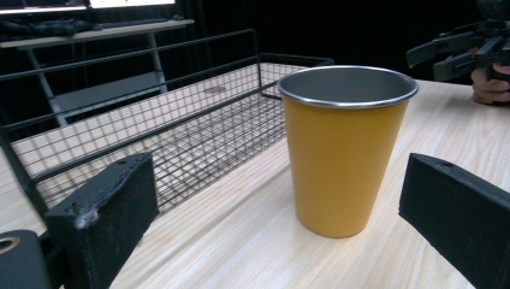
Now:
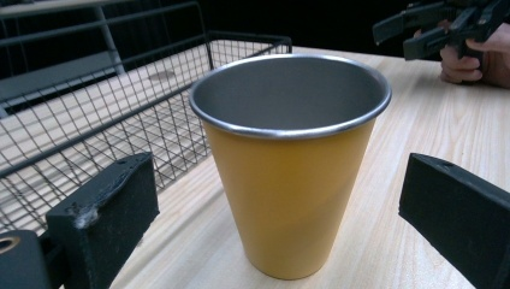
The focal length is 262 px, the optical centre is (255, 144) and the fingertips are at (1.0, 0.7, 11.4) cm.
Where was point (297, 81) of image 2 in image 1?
[345, 85]
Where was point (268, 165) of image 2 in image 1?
[328, 128]
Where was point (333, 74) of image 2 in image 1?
[373, 79]
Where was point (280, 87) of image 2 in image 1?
[332, 89]
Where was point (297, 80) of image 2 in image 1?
[345, 84]
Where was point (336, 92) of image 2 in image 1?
[375, 92]
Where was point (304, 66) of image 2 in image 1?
[352, 74]
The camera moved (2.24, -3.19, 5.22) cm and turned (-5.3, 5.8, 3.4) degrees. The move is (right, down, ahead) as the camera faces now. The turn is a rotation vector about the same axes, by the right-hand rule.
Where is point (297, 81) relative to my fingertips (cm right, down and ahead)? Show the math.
Same point in image 1: (345, 85)
Lens distortion: small
Corrected for the turn = (345, 85) rotated by (5.3, -5.8, -3.4) degrees = (314, 57)
Shift in y = 57 - 81 = -24 px
Pixels from centre = 57 - 144 = -87 px
Depth = (focal length * move down - pixels from centre * move ahead) / shift = (262 * (-3.19) - (-87) * 5.22) / (-24) = (-835.78 - (-454.14)) / (-24) = -381.64 / (-24) = 15.9 cm
Right of the camera = (x - centre x) * depth / focal length = (297 - 255) * 15.9 / 262 = 2.5 cm
Down from the camera = (y - centre y) * depth / focal length = (81 - 144) * 15.9 / 262 = -3.8 cm
From the fingertips = (right, down, depth) - fingertips = (2.5, -3.8, 15.9) - (1.0, 0.7, 11.4) = (1.5, -4.5, 4.5) cm
Is that point where the fingertips would close? no
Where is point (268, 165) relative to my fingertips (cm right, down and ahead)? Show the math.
Same point in image 1: (328, 128)
Lens distortion: small
Corrected for the turn = (328, 128) rotated by (5.3, -5.8, -3.4) degrees = (299, 101)
Shift in y = 101 - 165 = -64 px
Pixels from centre = 101 - 144 = -43 px
Depth = (focal length * move down - pixels from centre * move ahead) / shift = (262 * (-3.19) - (-43) * 5.22) / (-64) = (-835.78 - (-224.46)) / (-64) = -611.32 / (-64) = 9.6 cm
Right of the camera = (x - centre x) * depth / focal length = (268 - 255) * 9.6 / 262 = 0.5 cm
Down from the camera = (y - centre y) * depth / focal length = (165 - 144) * 9.6 / 262 = 0.8 cm
From the fingertips = (right, down, depth) - fingertips = (0.5, 0.8, 9.6) - (1.0, 0.7, 11.4) = (-0.5, 0.1, -1.8) cm
Is that point where the fingertips would close? yes
